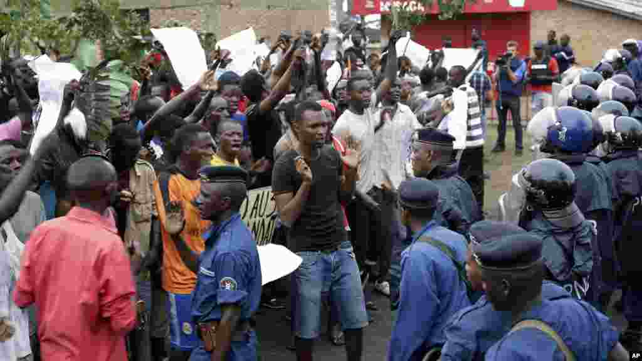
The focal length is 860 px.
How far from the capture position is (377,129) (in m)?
8.84

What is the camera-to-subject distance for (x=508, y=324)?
11.2 ft

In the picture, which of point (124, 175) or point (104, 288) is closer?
point (104, 288)

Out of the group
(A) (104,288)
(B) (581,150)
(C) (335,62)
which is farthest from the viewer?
(C) (335,62)

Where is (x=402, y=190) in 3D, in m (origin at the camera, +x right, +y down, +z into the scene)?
(0.46, 0.06, 4.92)

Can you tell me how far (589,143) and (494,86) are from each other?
49.3 ft

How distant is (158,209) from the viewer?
19.5 feet

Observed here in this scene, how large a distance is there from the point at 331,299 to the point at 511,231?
294 centimetres

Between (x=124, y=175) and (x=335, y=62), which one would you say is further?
(x=335, y=62)

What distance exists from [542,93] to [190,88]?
12.3m

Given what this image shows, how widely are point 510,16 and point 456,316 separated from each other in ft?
87.2

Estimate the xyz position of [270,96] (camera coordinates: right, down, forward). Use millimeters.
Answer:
(-470, -779, 8047)

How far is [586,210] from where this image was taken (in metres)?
6.13

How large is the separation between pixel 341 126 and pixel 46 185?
324 cm

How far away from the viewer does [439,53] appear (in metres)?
13.9

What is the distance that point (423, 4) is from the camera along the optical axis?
53.1 feet

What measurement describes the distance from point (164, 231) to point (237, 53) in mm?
4040

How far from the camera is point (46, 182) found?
5.89 m

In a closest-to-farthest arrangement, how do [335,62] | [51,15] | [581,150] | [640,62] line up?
[581,150]
[51,15]
[335,62]
[640,62]

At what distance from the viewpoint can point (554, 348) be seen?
10.2ft

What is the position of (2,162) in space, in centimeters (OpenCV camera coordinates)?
(-199, -11, 540)

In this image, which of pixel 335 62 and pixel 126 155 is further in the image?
pixel 335 62

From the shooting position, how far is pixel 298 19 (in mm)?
18391
